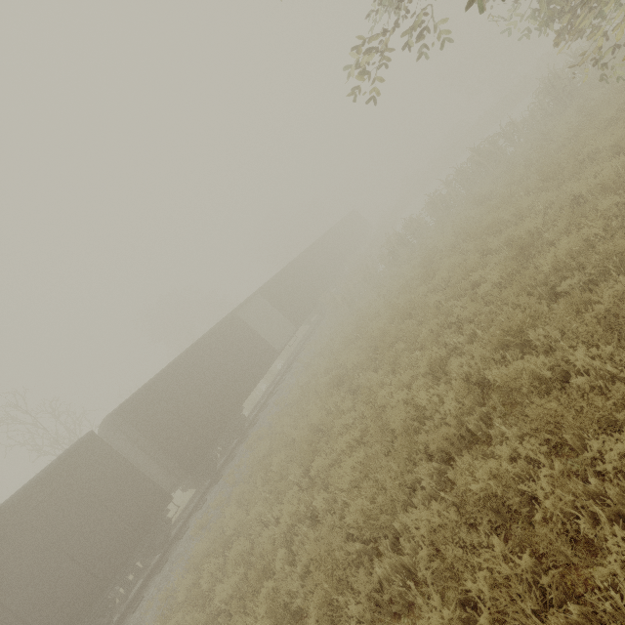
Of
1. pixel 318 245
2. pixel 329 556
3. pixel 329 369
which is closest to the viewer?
pixel 329 556

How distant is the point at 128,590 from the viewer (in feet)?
30.8

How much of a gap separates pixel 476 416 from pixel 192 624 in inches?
278

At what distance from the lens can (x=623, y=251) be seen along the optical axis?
15.4 ft

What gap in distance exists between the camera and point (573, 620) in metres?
2.38

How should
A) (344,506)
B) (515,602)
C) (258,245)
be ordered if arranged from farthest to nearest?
(258,245), (344,506), (515,602)

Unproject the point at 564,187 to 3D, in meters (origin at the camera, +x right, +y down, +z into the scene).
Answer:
(6.15, -3.03, 7.61)

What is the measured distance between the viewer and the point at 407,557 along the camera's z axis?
391cm

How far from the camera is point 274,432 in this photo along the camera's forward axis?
1295cm

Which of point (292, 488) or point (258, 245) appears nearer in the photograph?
point (292, 488)

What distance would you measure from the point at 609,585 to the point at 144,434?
1275 centimetres

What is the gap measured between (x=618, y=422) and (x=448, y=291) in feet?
19.2

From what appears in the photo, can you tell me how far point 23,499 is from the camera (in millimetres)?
8844

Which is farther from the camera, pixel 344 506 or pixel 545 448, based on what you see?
pixel 344 506

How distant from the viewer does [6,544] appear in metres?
8.20

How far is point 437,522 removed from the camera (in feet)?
11.9

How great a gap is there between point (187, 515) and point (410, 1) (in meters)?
15.6

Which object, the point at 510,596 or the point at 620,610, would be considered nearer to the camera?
the point at 620,610

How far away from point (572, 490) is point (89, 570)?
39.0 ft

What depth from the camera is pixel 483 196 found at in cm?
1297

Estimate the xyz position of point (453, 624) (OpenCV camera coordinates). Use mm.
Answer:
(1405, 3106, 3111)

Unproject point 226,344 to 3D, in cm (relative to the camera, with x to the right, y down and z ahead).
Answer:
(-449, 165, 1622)
